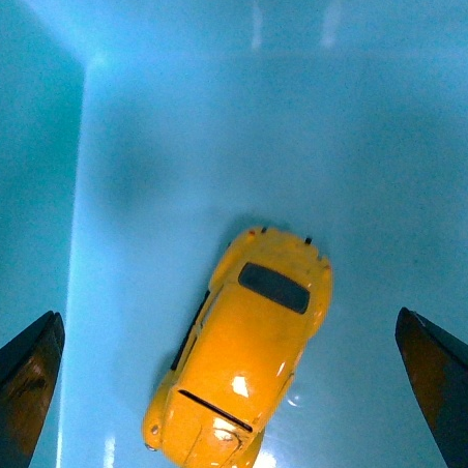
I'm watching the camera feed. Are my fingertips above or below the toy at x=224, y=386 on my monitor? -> above
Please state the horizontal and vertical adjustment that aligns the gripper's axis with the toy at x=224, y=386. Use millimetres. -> right by 4, down by 49
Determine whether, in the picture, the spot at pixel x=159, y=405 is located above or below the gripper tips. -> below
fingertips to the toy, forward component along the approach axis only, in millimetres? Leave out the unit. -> 18
